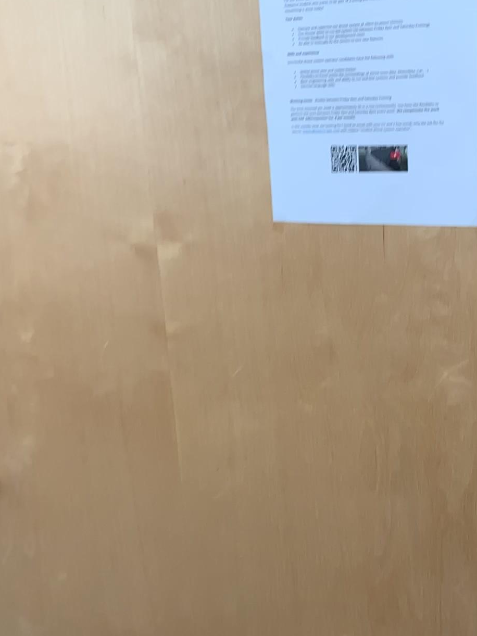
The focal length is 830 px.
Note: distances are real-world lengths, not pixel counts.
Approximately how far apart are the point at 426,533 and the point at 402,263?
0.30 meters

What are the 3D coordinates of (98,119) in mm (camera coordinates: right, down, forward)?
(-153, -216, 903)

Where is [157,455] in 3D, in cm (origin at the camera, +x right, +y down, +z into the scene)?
(-10, 16, 103)

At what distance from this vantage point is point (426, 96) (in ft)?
2.46

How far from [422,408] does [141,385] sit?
33 centimetres

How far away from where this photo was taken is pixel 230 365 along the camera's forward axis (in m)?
0.94

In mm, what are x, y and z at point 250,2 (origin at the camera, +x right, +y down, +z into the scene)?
(11, -308, 794)

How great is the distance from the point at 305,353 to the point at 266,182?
19 centimetres

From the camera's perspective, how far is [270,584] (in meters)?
1.02

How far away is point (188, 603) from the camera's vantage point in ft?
3.55

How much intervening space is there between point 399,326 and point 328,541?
28 cm

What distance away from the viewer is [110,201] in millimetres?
931

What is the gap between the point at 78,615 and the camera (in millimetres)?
1188

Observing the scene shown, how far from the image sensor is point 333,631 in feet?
3.30

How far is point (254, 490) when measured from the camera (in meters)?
0.99

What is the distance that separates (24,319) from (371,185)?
48cm

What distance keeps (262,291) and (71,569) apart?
51 centimetres

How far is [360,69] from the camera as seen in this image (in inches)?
30.2
